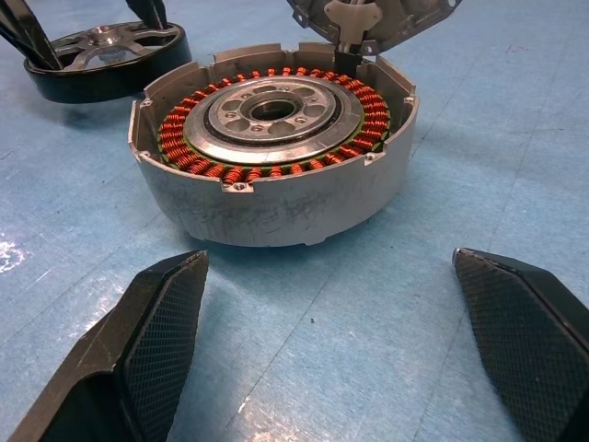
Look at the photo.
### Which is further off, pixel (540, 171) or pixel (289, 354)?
The farther one is pixel (540, 171).

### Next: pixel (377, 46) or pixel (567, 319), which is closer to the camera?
That would be pixel (567, 319).

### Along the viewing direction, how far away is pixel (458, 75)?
It's roughly 19.4 centimeters from the lens.

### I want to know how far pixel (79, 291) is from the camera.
Estimated at 11.9 centimeters.

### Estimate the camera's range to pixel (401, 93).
Estimated at 12.6 centimeters.

